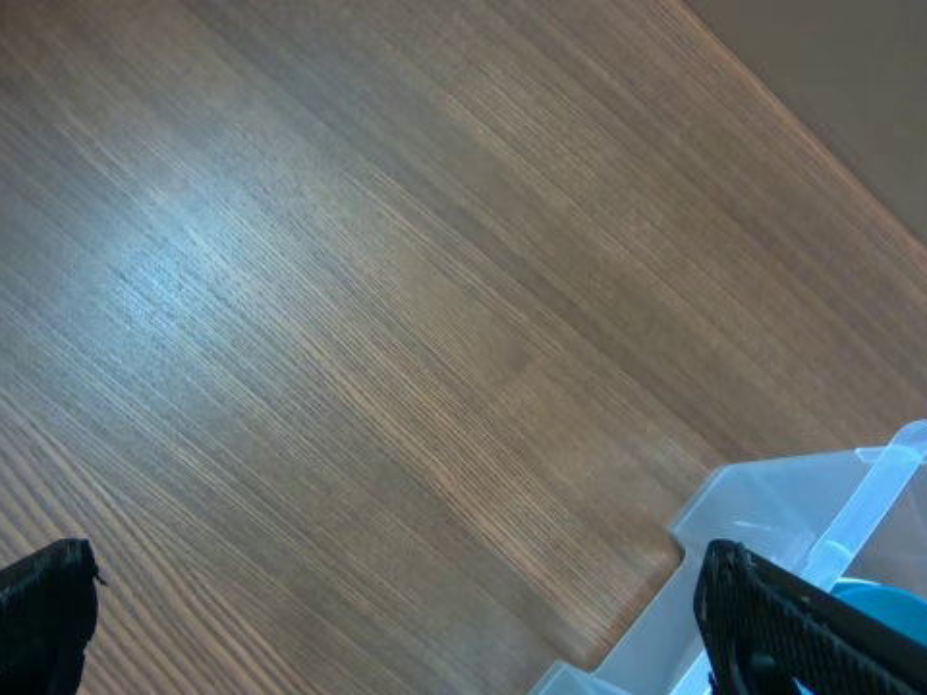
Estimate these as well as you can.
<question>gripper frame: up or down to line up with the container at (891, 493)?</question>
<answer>down</answer>
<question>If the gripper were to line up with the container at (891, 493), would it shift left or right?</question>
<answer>right</answer>
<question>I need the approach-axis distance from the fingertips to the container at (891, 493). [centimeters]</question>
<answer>13.7 cm</answer>
